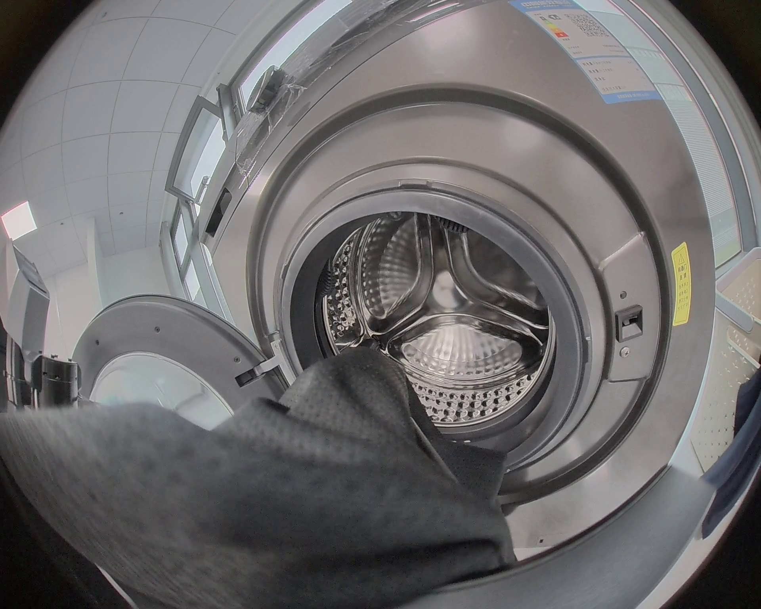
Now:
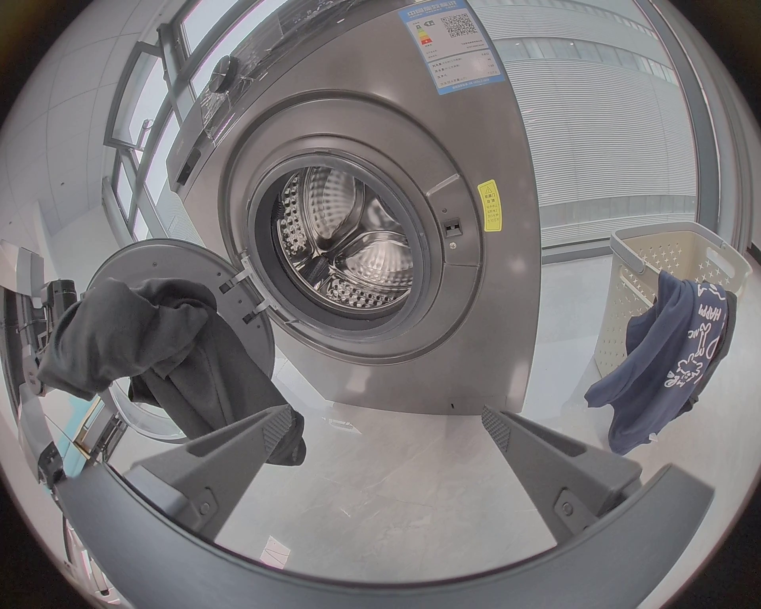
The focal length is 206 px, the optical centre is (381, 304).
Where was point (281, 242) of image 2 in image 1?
[325, 321]
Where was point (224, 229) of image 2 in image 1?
[253, 298]
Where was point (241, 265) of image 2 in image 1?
[270, 349]
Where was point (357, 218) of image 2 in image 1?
[422, 296]
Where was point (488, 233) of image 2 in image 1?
[674, 328]
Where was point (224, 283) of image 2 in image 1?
[243, 372]
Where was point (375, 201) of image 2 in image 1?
[443, 276]
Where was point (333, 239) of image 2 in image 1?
[388, 319]
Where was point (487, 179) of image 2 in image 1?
[680, 242]
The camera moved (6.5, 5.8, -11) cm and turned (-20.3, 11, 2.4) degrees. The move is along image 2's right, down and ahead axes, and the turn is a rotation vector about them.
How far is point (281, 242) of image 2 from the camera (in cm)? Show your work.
In image 1: (325, 321)
Lens distortion: too large to triangulate
Estimated depth ≈ 40.4 cm
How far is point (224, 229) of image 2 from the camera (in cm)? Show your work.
In image 1: (253, 298)
Lens distortion: too large to triangulate
Estimated depth ≈ 32.6 cm
